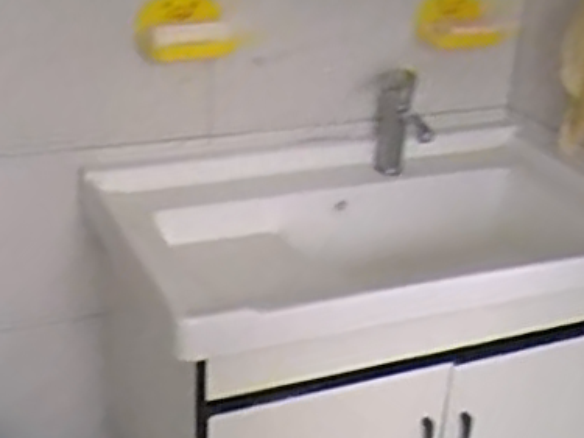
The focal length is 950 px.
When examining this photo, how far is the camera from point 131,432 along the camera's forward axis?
5.646 feet

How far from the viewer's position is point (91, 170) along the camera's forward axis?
1.55 m

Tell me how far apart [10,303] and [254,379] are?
0.57 m

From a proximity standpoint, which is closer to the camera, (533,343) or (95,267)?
(533,343)

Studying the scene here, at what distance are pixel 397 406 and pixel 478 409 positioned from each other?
155 millimetres

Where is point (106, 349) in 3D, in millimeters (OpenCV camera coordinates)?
(-324, 229, 1655)

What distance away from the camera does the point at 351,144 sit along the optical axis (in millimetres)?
1645

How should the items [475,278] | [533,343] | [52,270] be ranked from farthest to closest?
1. [52,270]
2. [533,343]
3. [475,278]

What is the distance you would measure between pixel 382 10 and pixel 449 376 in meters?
0.64

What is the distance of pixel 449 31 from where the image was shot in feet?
5.44

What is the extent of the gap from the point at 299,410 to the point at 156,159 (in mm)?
552

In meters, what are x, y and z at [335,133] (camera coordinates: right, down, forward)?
(0.076, -0.149, 1.661)

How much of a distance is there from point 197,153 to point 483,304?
581 millimetres

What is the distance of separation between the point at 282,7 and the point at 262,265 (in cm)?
42.1

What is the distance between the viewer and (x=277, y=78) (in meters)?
1.64

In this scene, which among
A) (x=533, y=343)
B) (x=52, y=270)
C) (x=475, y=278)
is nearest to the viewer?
(x=475, y=278)

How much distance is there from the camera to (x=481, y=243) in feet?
5.70

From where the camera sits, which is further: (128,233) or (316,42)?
(316,42)

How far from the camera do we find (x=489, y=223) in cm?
171.0

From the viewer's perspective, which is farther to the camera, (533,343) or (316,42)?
(316,42)

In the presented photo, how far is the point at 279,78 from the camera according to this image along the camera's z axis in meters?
1.65

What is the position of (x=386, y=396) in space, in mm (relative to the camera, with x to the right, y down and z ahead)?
(131, 245, 1300)

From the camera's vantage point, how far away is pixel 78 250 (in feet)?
5.13
